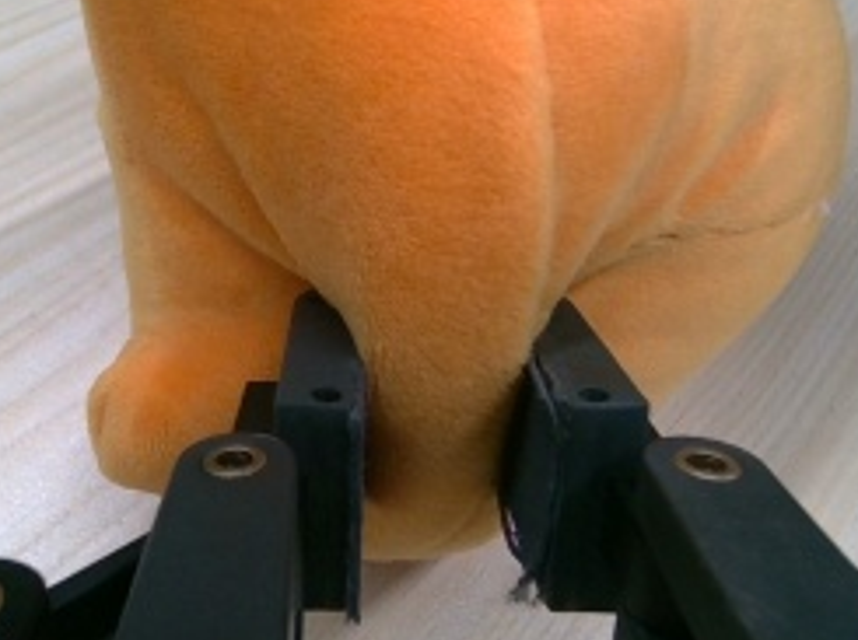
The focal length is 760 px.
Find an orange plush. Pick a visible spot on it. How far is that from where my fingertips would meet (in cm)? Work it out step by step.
Where the fingertips would meet: pixel (433, 351), depth ~ 11.2 cm
Orange plush: pixel (474, 99), depth ~ 7.0 cm
Ahead = object depth - fingertip depth = 7.0 - 11.2 = -4.2 cm
Right of the fingertips ~ 0.0 cm
Down from the fingertips ~ -2.6 cm
Total distance = sqrt(ahead**2 + right**2 + down**2) = sqrt((-4.2)**2 + 0.0**2 + (-2.6)**2) = 4.9 cm
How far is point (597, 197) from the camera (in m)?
0.079
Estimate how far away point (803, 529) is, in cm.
5.9
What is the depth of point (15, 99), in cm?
21.1
